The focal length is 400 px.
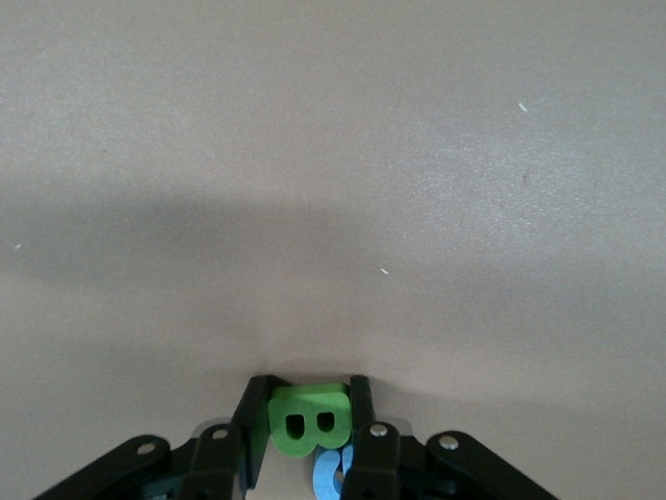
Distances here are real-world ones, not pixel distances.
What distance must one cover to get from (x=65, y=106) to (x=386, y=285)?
13.7 cm

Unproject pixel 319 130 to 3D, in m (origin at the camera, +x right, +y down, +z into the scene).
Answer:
(-0.006, -0.044, 0.148)

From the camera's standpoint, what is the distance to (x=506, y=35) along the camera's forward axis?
144 millimetres

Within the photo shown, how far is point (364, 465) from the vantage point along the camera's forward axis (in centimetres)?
9.6

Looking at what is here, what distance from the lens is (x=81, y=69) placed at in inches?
5.74

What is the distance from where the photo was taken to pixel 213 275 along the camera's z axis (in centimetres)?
15.4

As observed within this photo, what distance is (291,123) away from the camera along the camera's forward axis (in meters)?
0.148

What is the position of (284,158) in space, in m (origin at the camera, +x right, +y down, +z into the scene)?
(-0.019, -0.034, 0.149)

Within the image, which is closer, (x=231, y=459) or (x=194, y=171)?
(x=231, y=459)

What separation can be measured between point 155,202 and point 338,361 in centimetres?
9.2

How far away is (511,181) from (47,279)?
0.181 m

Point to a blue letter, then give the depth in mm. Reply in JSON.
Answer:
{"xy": [330, 474], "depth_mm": 153}

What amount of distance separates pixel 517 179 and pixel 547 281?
4.1 cm

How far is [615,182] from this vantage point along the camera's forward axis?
0.150m

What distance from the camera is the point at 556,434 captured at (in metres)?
0.160

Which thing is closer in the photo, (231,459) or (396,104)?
(231,459)

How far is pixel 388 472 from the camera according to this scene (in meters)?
0.092
